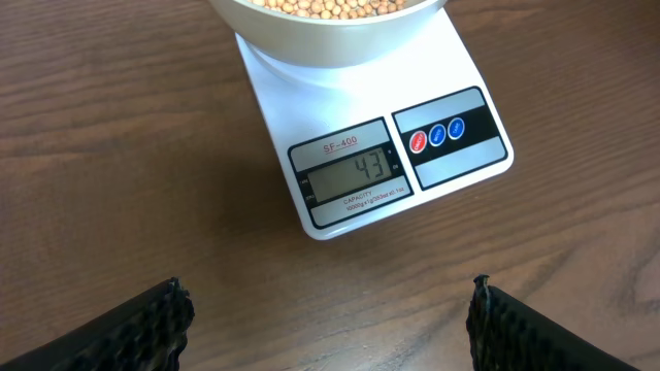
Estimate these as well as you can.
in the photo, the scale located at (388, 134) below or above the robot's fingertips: above
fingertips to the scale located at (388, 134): 14.8 cm
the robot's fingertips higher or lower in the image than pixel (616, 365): higher
